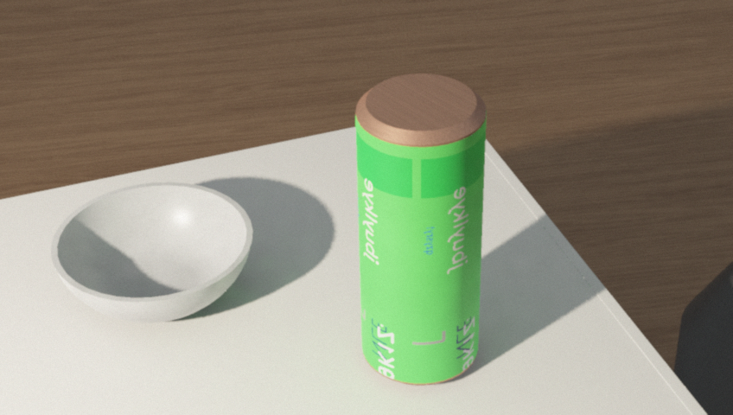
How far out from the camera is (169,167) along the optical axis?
77.1cm

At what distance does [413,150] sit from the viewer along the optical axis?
54.6 centimetres

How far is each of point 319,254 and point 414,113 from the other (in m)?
0.165

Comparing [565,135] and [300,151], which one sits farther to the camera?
[565,135]

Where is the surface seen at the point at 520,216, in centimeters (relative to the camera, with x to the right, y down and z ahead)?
(8.0, 0.5, 72.7)

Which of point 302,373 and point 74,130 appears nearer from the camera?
point 302,373

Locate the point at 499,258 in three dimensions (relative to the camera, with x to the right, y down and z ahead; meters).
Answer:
(0.066, 0.026, 0.698)

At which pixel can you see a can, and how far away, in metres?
(420, 226), 0.567 metres

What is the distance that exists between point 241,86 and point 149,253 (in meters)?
0.798

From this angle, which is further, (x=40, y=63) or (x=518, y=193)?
(x=40, y=63)

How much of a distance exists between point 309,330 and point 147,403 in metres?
0.085

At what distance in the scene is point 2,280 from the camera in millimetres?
691

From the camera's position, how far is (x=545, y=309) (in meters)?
0.664

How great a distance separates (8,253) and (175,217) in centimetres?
8.8

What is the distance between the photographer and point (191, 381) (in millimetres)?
628

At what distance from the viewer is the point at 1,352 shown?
64.7 centimetres

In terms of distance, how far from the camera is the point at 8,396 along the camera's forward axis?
622 millimetres

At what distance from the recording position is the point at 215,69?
1.514 meters
